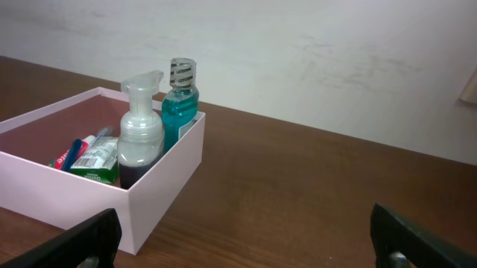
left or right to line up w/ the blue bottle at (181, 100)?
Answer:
left
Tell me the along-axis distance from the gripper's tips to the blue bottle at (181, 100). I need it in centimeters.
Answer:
21.8
